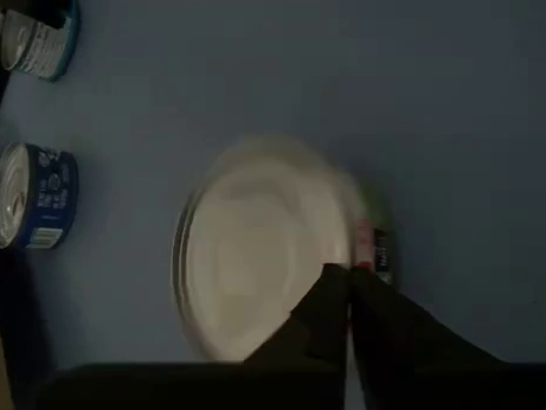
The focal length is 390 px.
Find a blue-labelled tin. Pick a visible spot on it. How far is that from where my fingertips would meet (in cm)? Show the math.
Where the fingertips would meet: at (357, 284), depth ~ 11.0 cm
Blue-labelled tin: at (33, 196), depth ~ 27.2 cm
Ahead = object depth - fingertip depth = 27.2 - 11.0 = 16.2 cm
Right of the fingertips ~ -21.7 cm
Down from the fingertips ~ -3.4 cm
Straight-line distance = sqrt(ahead**2 + right**2 + down**2) = sqrt(16.2**2 + (-21.7)**2 + (-3.4)**2) = 27.3 cm
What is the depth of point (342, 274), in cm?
9.7
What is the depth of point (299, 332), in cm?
6.6
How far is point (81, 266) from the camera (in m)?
0.280
